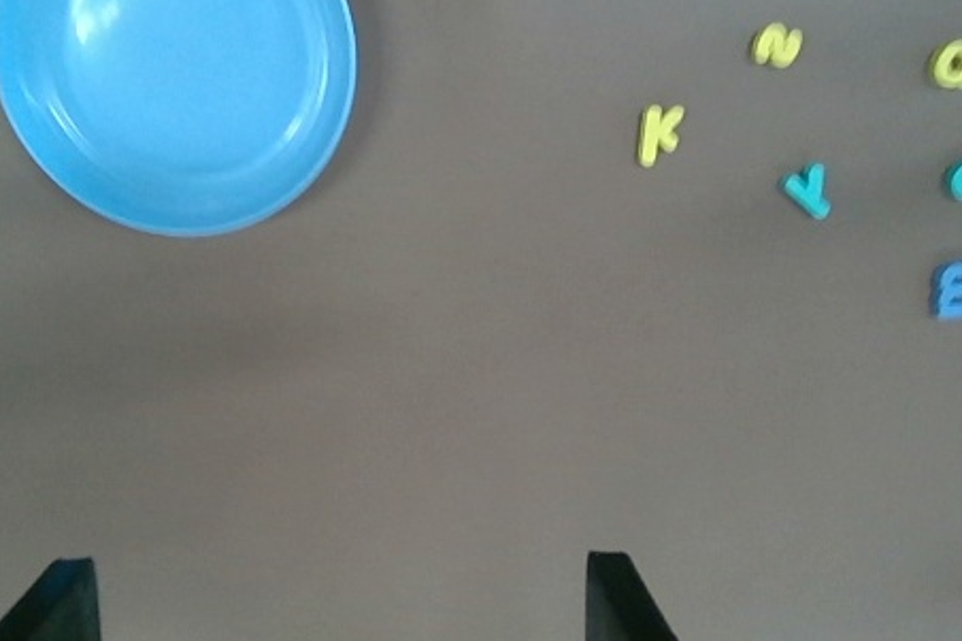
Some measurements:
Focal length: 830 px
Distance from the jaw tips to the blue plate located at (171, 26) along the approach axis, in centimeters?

31.2

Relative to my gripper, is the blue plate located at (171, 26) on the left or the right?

left

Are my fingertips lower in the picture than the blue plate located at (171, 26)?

yes

